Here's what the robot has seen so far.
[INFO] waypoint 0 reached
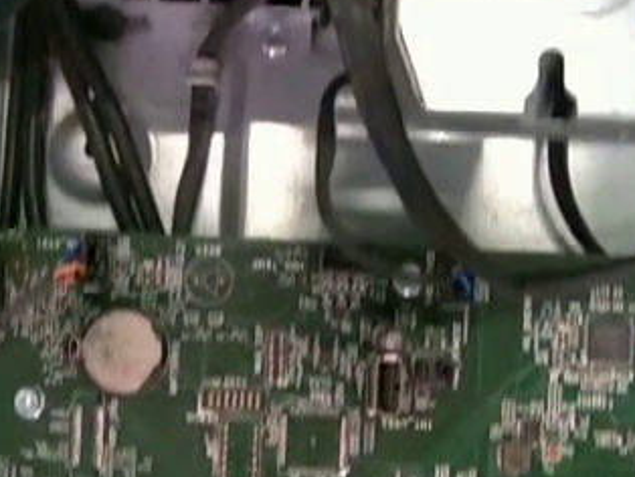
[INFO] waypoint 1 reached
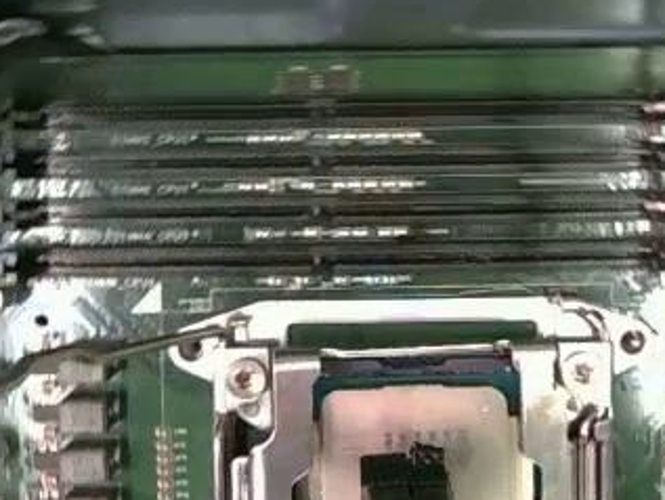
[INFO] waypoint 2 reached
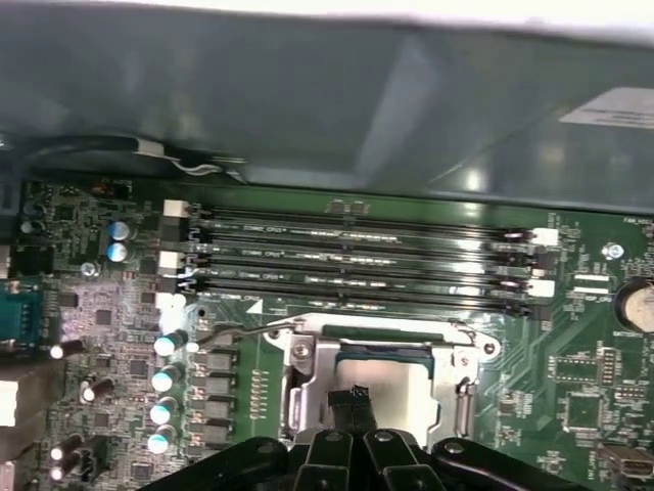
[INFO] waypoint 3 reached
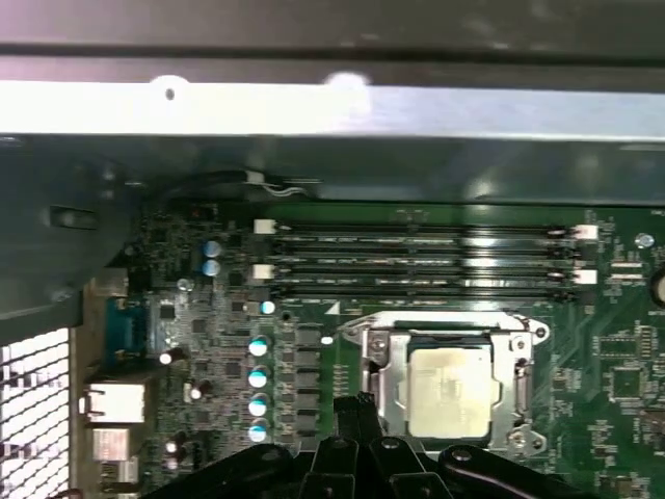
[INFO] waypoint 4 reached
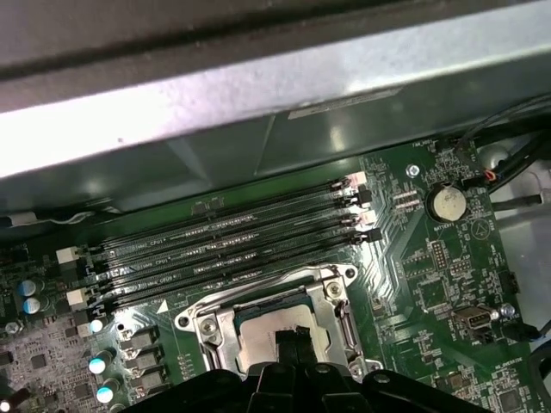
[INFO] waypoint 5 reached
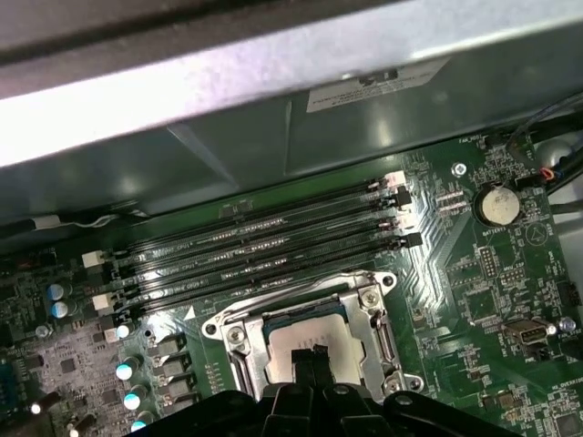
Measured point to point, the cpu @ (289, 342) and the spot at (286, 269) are 3.6 centimetres apart.
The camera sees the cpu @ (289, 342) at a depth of 17.8 centimetres.
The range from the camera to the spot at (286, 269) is 18.4 centimetres.
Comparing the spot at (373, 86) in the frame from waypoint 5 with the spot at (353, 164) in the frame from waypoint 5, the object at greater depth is the spot at (353, 164) in the frame from waypoint 5.
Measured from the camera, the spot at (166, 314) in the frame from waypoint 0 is 20.1 centimetres away.
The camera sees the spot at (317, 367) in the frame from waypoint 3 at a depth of 20.2 centimetres.
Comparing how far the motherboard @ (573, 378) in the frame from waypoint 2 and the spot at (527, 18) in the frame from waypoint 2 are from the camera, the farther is the motherboard @ (573, 378) in the frame from waypoint 2.
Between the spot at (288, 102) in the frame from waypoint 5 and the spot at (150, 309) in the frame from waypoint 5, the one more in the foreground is the spot at (288, 102) in the frame from waypoint 5.
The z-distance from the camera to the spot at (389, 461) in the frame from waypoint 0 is 19.9 centimetres.
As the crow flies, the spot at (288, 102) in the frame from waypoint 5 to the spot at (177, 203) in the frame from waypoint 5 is 11.7 centimetres.
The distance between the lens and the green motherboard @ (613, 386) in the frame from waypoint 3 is 20.5 centimetres.
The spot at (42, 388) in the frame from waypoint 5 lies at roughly 18.1 centimetres from the camera.
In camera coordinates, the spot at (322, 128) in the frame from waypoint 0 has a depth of 22.0 centimetres.
